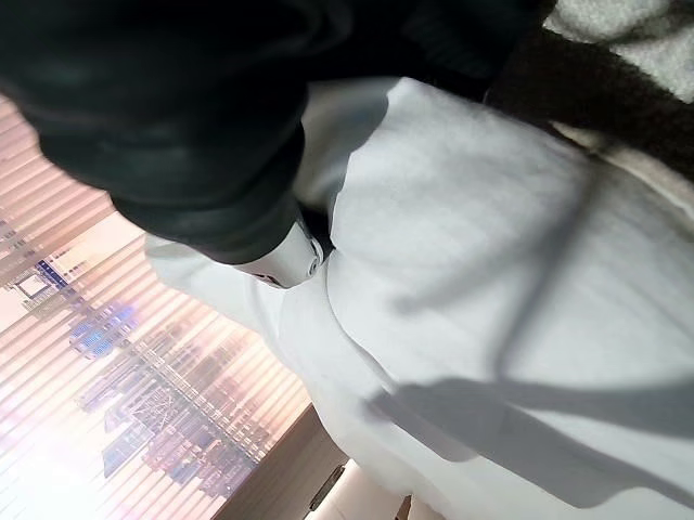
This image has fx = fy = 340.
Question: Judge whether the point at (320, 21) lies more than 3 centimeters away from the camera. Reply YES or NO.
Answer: YES.

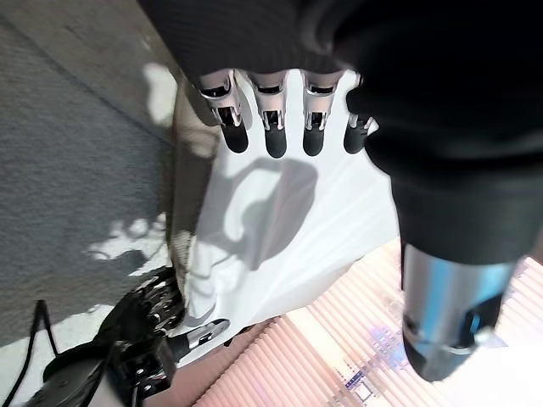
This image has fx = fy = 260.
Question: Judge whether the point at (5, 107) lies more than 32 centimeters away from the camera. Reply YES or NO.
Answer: NO.

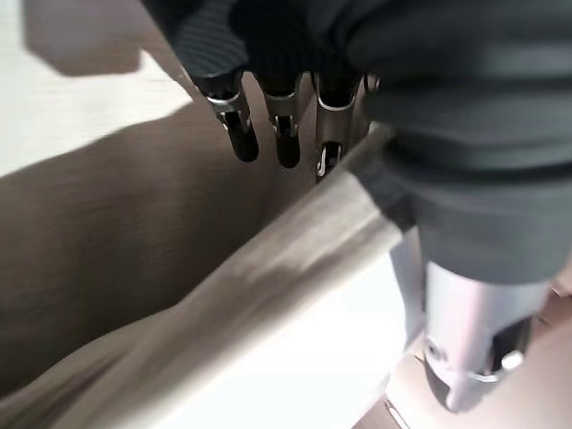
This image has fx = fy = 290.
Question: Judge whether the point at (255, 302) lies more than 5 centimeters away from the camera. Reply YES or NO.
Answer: YES.

